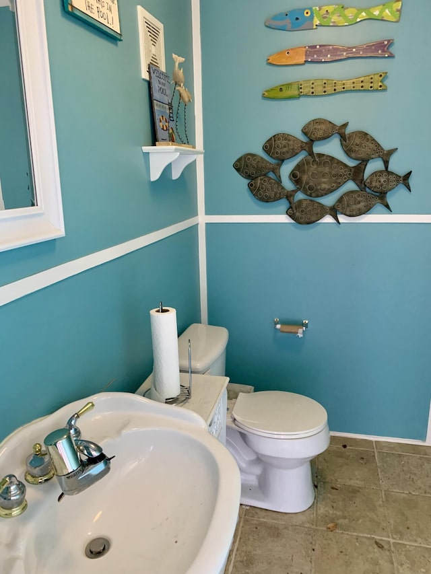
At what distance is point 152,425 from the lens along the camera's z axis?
1089 mm

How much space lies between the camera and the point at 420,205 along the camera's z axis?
2049mm

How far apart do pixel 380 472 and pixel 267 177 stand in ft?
5.11

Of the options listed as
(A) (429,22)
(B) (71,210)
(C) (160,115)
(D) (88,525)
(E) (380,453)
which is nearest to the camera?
(D) (88,525)

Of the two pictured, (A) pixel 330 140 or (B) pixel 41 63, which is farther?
(A) pixel 330 140

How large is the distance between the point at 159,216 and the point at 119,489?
102 centimetres

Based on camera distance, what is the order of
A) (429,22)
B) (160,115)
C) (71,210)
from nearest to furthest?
(71,210) < (160,115) < (429,22)

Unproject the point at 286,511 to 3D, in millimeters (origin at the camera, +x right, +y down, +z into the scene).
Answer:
(310, 981, 1871)

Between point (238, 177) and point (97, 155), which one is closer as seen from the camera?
point (97, 155)

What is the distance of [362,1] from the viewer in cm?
191

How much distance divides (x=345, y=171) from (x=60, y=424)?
1699 millimetres

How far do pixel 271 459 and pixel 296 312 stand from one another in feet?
2.59

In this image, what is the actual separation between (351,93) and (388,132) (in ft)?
0.82

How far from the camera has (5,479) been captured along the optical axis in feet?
2.51

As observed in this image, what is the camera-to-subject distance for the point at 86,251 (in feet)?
3.87

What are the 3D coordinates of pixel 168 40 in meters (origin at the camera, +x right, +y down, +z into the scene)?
(-0.19, -0.98, 1.71)

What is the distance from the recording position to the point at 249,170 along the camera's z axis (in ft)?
7.11

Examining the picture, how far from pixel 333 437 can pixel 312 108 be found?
1.73m

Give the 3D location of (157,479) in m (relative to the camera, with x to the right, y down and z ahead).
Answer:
(-0.14, 0.45, 1.01)

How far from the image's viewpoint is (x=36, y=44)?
913 mm

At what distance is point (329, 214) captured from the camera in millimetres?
2131

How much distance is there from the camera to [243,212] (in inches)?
88.1

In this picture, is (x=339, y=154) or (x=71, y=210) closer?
(x=71, y=210)
